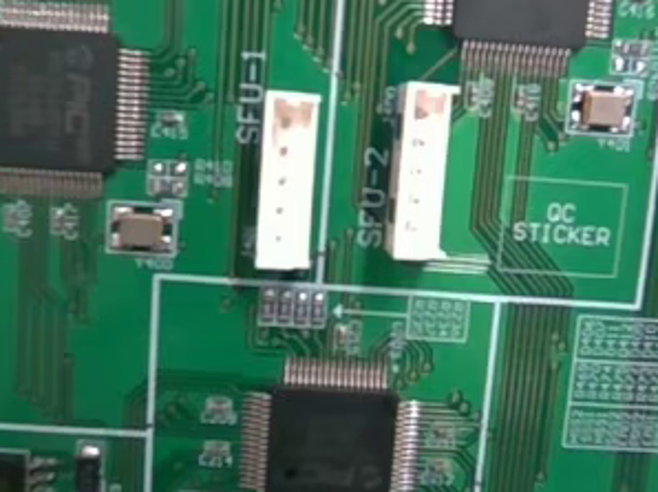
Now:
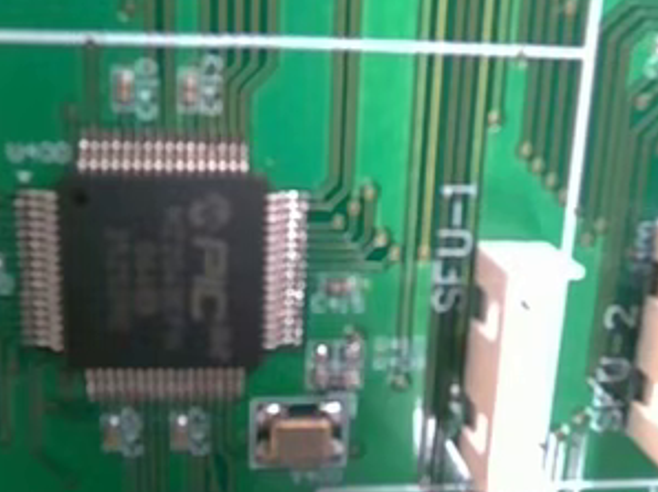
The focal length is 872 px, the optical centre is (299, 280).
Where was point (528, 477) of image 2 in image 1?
[287, 248]
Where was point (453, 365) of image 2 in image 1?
[252, 184]
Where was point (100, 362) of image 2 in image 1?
[3, 162]
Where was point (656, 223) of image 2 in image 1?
[398, 87]
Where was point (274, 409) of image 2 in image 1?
[124, 208]
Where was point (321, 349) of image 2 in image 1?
[157, 166]
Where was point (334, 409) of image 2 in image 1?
[167, 212]
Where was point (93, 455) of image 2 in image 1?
out of view
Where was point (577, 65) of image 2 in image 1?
out of view
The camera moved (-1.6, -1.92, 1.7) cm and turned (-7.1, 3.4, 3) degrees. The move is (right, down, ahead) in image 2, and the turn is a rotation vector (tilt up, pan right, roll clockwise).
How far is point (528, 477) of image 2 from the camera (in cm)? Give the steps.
Match in image 1: (287, 248)
Lens distortion: small
Corrected for the turn = (287, 248) rotated by (7.1, -3.4, -3) degrees = (230, 141)
Shift in y = 141 - 477 = -336 px
Pixels from centre = 141 - 280 = -139 px
Depth = (focal length * move down - pixels from centre * move ahead) / shift = (872 * (-1.92) - (-139) * 1.7) / (-336) = (-1674.24 - (-236.3)) / (-336) = -1437.94 / (-336) = 4.3 cm
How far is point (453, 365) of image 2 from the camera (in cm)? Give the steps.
Match in image 1: (252, 184)
Lens distortion: small
Corrected for the turn = (252, 184) rotated by (7.1, -3.4, -3) degrees = (190, 76)
Shift in y = 76 - 365 = -289 px
Pixels from centre = 76 - 280 = -204 px
Depth = (focal length * move down - pixels from centre * move ahead) / shift = (872 * (-1.92) - (-204) * 1.7) / (-289) = (-1674.24 - (-346.8)) / (-289) = -1327.44 / (-289) = 4.6 cm
